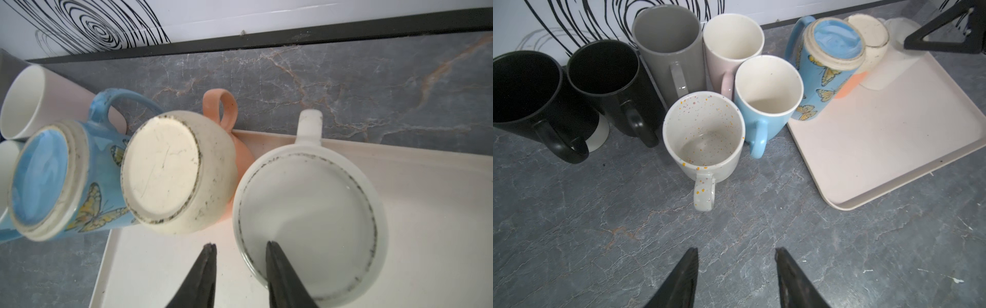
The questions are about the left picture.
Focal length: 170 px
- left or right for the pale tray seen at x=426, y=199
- Right.
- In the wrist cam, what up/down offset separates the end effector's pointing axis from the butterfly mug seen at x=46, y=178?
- 0.8 in up.
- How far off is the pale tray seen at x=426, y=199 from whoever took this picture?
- 5.4 in.
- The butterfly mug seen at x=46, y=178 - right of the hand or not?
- No.
